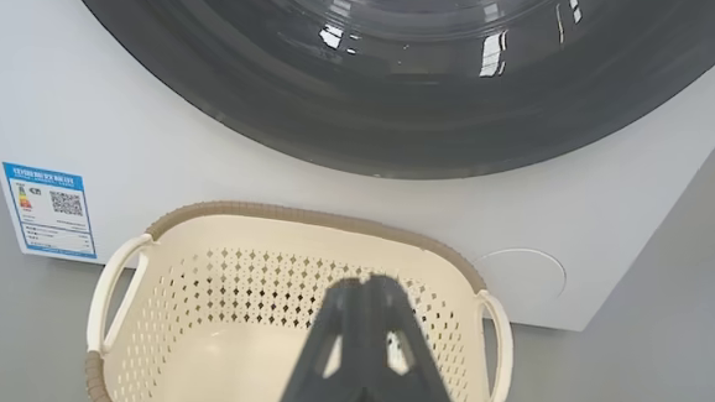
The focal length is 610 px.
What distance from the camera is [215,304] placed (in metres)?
0.54

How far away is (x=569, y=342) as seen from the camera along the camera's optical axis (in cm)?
61.0

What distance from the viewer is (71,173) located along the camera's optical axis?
0.48 m

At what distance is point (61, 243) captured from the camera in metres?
0.54

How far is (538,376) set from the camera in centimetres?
57.4

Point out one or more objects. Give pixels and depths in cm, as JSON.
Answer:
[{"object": "basket", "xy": [285, 213], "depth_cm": 49.5}]

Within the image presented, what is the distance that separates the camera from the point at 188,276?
0.51 meters

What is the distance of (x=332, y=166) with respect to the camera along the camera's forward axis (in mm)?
432

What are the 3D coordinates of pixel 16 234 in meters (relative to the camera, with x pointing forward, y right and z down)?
(0.588, -0.326, 0.032)

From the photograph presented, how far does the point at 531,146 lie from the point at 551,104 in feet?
0.10

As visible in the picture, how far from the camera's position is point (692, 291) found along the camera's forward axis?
70.3 cm

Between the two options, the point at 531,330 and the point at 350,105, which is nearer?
the point at 350,105

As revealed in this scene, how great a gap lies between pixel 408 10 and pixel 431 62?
0.04 metres

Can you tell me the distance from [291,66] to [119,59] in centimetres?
12.3

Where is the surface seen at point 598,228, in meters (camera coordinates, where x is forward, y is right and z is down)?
(0.507, 0.204, 0.024)

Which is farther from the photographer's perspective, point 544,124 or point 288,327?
point 288,327

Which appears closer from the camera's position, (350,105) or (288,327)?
(350,105)

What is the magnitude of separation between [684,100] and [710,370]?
34.4 centimetres
